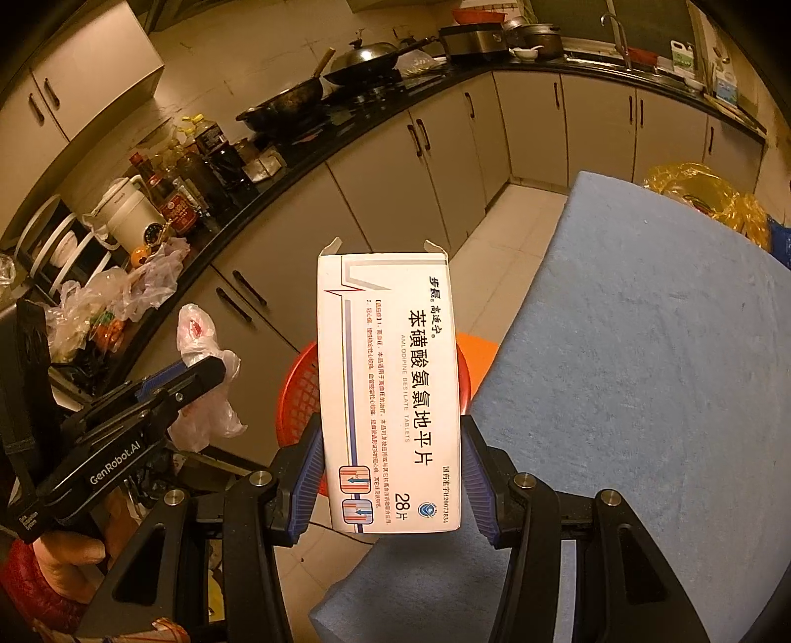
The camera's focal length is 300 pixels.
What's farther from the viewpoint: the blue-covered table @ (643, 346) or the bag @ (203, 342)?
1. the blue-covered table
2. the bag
1
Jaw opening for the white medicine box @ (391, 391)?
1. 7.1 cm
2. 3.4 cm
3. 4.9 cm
3
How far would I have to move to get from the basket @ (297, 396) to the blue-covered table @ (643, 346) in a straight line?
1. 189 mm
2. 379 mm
2
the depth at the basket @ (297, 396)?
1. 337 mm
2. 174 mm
1
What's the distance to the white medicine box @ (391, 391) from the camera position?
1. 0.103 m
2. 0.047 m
1
